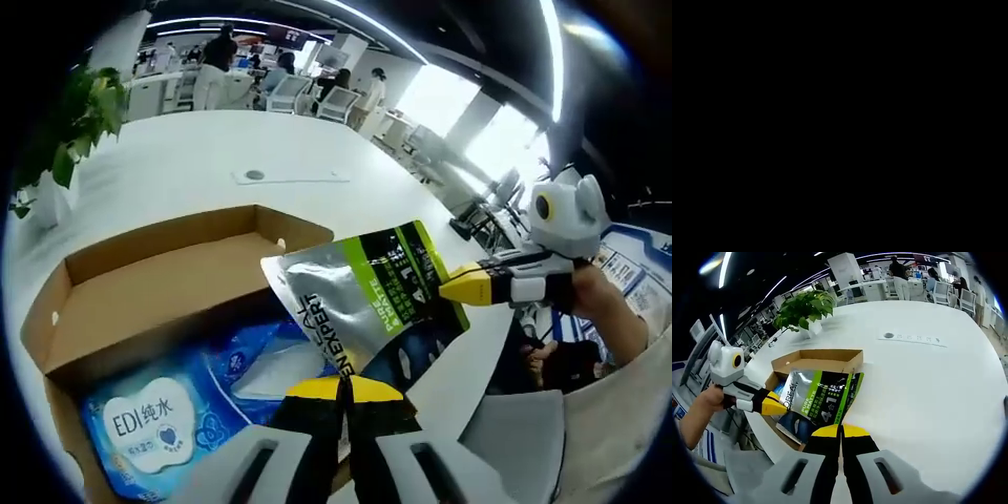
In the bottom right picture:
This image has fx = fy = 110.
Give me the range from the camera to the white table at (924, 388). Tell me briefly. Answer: Estimated at 222 mm.
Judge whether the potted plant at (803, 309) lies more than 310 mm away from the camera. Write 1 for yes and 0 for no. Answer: 1
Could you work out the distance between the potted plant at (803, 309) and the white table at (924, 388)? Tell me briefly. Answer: About 616 mm apart.
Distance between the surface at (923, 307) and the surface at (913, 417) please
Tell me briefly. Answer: Around 737 mm, point to point.
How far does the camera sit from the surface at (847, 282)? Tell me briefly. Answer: Looks like 3678 mm.
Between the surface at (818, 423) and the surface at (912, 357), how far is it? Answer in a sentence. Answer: They're about 325 mm apart.
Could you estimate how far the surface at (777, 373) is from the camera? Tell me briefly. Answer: 366 mm from the camera.
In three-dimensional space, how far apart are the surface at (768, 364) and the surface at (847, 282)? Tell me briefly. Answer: About 5203 mm.
